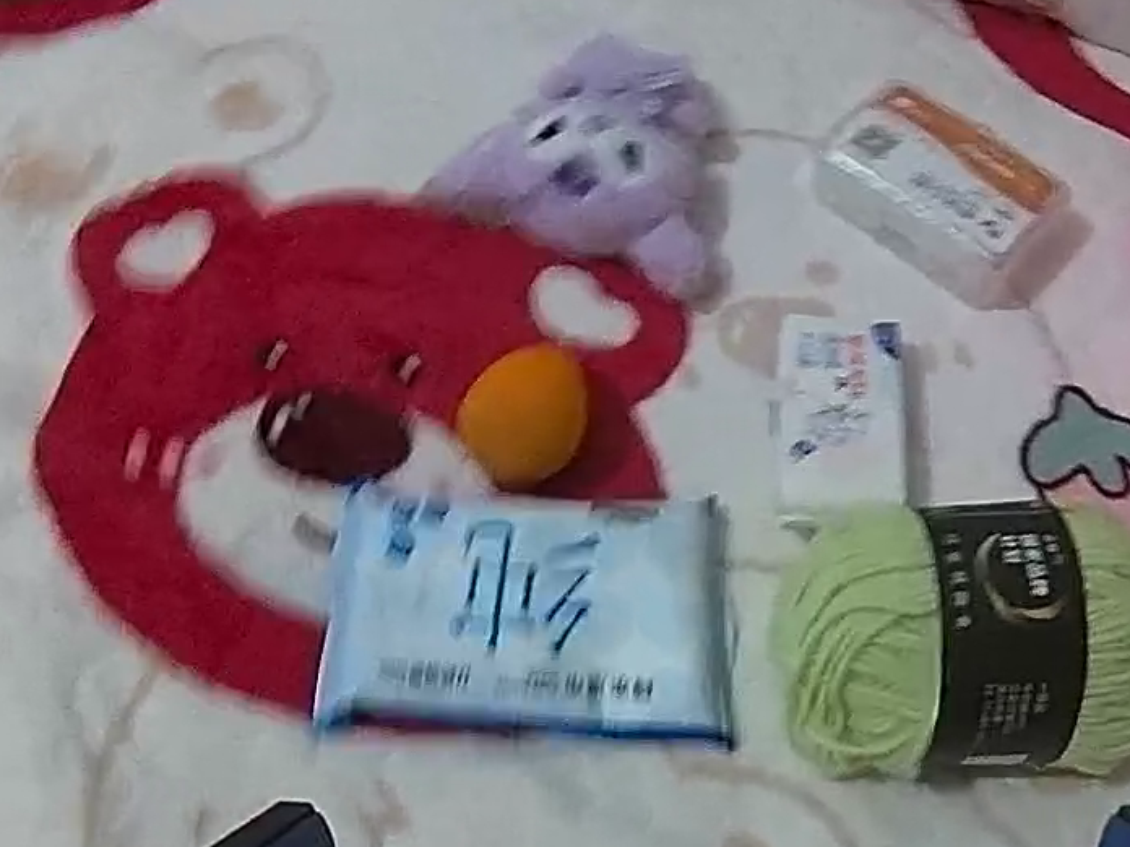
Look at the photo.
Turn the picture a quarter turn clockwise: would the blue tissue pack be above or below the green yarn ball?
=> Above.
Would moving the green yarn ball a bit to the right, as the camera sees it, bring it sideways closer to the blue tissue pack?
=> No.
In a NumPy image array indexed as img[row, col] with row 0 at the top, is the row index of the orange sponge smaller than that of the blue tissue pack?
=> Yes.
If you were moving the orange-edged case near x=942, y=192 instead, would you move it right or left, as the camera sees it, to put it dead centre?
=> Left.
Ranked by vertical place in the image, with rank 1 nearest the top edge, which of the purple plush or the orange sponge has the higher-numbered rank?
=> The orange sponge.
